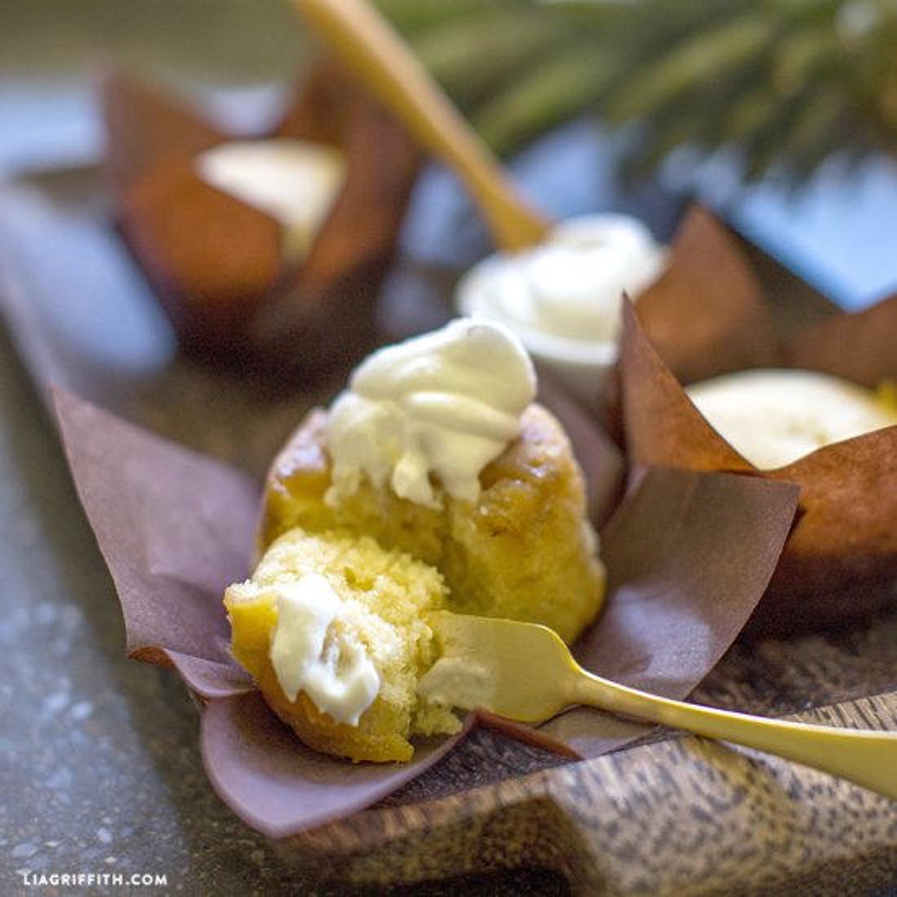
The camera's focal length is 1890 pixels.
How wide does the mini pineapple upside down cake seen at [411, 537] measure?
6.5 centimetres.
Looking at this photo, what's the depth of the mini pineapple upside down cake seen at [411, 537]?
35.9 centimetres.
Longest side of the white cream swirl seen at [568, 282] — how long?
5.2 centimetres.
